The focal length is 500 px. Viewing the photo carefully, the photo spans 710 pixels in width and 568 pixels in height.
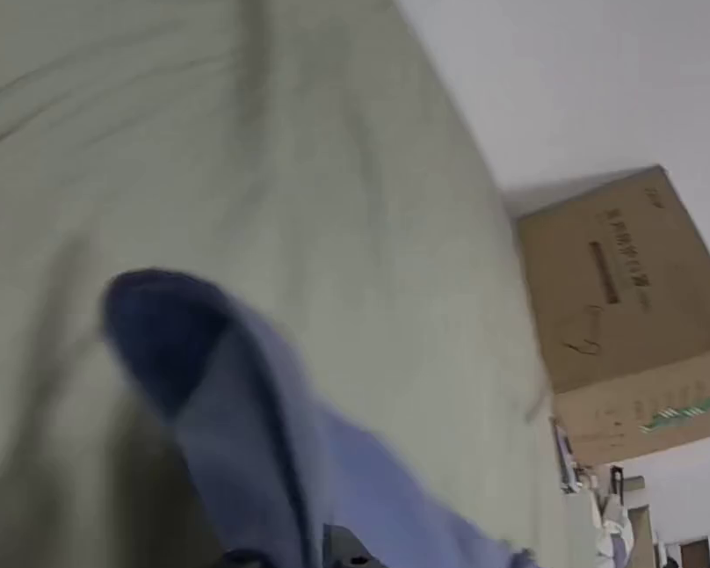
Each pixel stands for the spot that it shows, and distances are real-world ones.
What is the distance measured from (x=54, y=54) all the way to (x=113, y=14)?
5.1 cm

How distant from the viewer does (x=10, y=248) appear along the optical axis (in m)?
0.128

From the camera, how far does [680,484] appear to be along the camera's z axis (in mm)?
2608

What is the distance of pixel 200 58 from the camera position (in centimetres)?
24.9

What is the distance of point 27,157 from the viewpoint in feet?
0.462

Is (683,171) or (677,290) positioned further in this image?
(683,171)

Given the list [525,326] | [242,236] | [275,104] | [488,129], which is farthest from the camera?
[488,129]

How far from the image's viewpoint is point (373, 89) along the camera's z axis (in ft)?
1.741

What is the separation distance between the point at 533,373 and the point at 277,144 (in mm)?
801

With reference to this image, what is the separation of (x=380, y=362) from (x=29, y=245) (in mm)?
239

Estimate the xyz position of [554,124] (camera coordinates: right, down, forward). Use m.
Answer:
(0.530, -0.423, 1.227)

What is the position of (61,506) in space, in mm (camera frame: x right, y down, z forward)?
(-84, 64, 117)

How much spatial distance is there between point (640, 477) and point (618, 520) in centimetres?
193.1

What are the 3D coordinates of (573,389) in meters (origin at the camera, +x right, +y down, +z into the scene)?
(0.502, 0.231, 1.062)

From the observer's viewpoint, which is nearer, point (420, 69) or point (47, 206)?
point (47, 206)

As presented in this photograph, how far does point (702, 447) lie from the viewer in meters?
2.650

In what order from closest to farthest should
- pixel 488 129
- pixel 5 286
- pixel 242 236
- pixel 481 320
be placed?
pixel 5 286 → pixel 242 236 → pixel 481 320 → pixel 488 129

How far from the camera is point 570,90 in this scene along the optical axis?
1145 millimetres

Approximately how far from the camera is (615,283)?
116.5cm

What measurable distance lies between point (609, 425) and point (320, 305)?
117.2cm

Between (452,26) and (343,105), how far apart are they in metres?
0.791

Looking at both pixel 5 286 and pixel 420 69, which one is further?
pixel 420 69

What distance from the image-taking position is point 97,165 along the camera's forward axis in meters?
0.168
